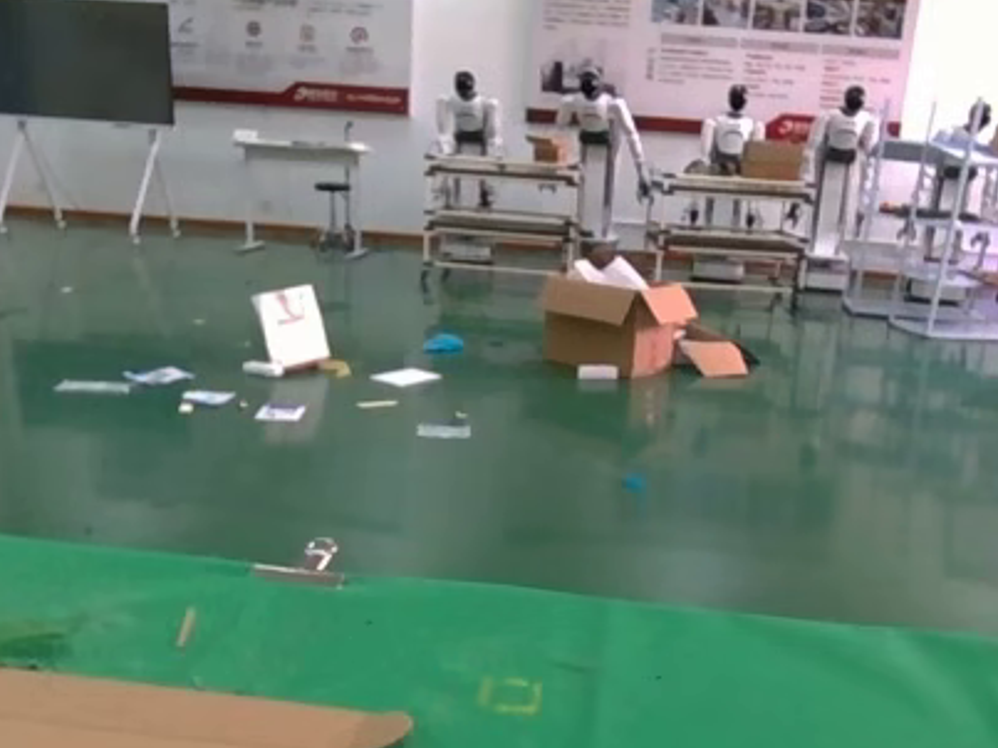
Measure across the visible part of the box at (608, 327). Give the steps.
Actual size ≈ 58.5 cm
Edge pixels: (546, 322), (674, 333)
Apparent size = sqrt((674 - 546)^2 + (333 - 322)^2) = 128 px
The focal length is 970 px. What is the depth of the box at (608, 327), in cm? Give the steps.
Depth = focal length * actual size / apparent size = 970 * 58.5 / 128 = 443.3 cm
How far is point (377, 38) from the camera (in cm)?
576.8
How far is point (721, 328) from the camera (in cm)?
524.7
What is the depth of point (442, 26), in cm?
559.4
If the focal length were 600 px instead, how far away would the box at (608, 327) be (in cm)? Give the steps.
Depth = focal length * actual size / apparent size = 600 * 58.5 / 128 = 274.2 cm
